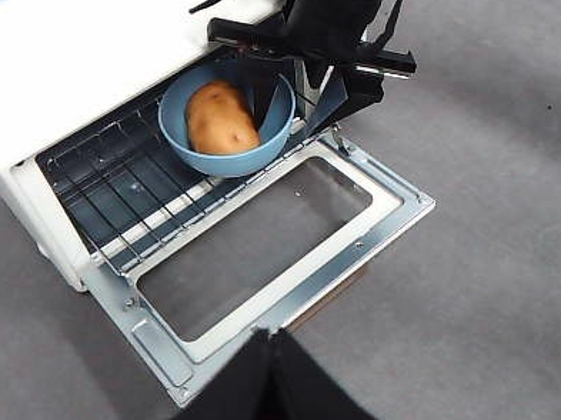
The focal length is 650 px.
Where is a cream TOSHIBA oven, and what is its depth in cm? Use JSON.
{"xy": [49, 72], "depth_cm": 49.9}
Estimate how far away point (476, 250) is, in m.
0.611
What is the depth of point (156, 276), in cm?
62.4
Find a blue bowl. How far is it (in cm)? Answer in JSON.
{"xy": [274, 132], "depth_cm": 57.7}
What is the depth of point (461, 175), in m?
0.665
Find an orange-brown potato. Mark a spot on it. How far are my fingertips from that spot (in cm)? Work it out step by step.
Where the fingertips would meet: at (275, 375), depth ≈ 12.3 cm
Orange-brown potato: at (220, 122), depth ≈ 55.4 cm
Forward = object depth − fingertip depth = 55.4 − 12.3 = 43.1 cm
Right of the fingertips ≈ -4.4 cm
Down from the fingertips ≈ -11.3 cm
Distance = √(forward² + right² + down²) = √(43.1² + (-4.4)² + (-11.3)²) = 44.8 cm
